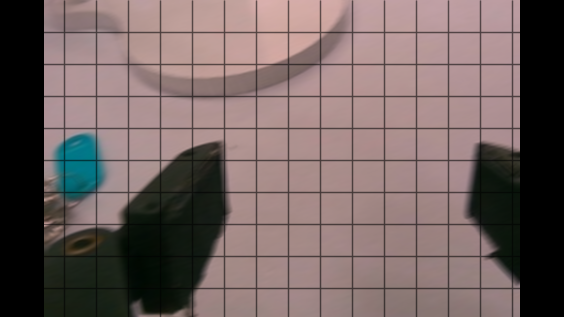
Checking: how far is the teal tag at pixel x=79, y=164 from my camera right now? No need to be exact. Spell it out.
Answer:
nineteen centimetres
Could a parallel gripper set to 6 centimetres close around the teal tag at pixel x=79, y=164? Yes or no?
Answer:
yes
